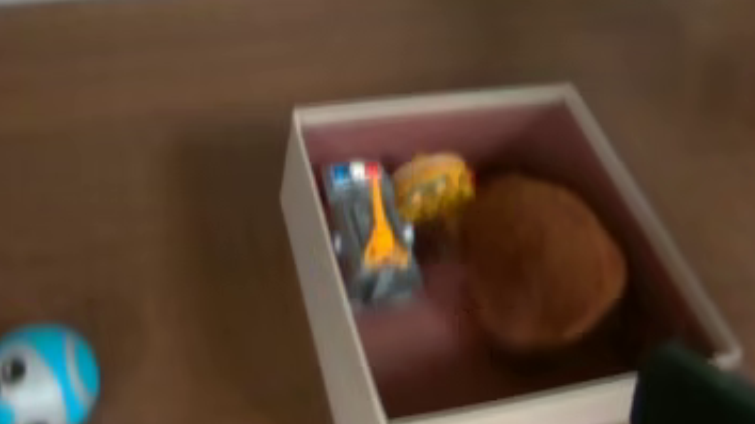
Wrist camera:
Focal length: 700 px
**Question:** Suppose the plush gets carried past the car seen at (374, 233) to its far side. Would it go right or left across the image?
**Answer:** left

**Question:** From the camera's view, which side of the blue toy faces away from the plush, right or left, so a sideways reach there won't hit the plush?
**Answer:** left

**Question:** In the camera view, does sliding the blue toy away from the car mean moving it left or right?
**Answer:** left

